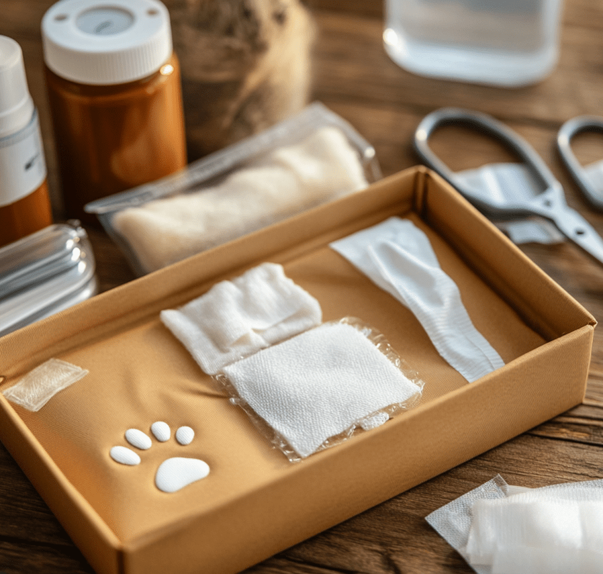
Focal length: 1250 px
Is the breadth of the scissors handle located at <481, 127> smaller than 1cm? Write 1 for yes and 0 for no.
=> 0
What would the white fabric square located at <319, 385> measure tip to tip (cm)? Number only.
=> 5.6
wondering how long the scissors handle located at <481, 127> is
Give it in cm. Number only.
=> 6.2
